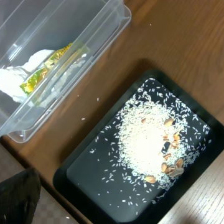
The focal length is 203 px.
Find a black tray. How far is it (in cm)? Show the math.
Pixel: (88, 181)
Opposite edges: (99, 121), (182, 195)
Span in the image = sqrt((182 - 99)^2 + (195 - 121)^2) = 111 px
Real span ≈ 20.0 cm
Distance from the camera = focal length * real span / span in the image = 203 * 20.0 / 111 = 36.6 cm
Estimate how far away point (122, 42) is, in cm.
38.2
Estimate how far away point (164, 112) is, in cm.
37.5
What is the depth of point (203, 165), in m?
0.366
